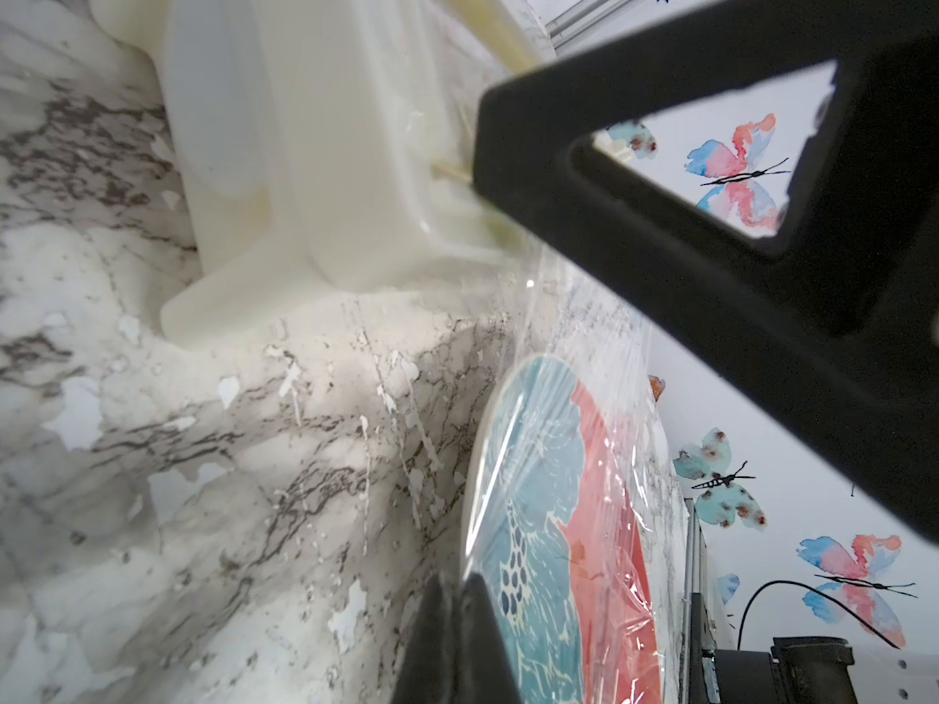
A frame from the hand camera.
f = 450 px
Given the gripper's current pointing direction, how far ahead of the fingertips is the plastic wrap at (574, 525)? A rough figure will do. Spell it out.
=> Five inches
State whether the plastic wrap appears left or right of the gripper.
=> Right
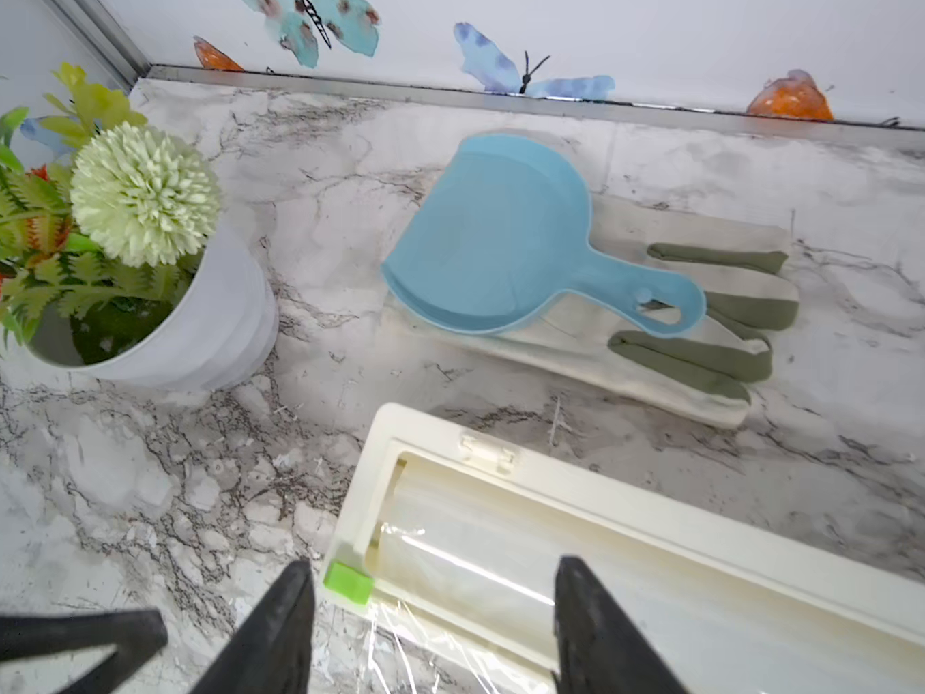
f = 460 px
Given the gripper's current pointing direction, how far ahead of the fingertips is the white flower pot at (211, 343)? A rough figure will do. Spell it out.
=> Seven inches
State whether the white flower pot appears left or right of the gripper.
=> Left
